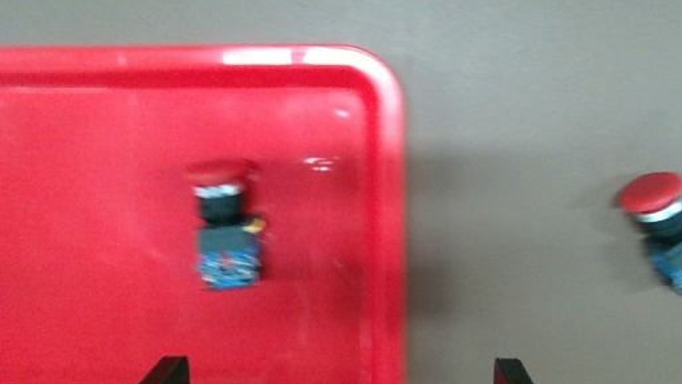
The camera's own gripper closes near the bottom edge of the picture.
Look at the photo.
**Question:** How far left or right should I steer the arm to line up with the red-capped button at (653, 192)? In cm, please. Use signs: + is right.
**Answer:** 18.3

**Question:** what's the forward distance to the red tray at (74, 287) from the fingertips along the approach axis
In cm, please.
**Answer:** 18.2

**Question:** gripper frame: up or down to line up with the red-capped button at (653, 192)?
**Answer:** up

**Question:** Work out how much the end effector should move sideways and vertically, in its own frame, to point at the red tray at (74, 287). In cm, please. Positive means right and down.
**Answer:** [-19.5, 3.1]

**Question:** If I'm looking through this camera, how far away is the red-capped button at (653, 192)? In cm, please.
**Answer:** 31.8

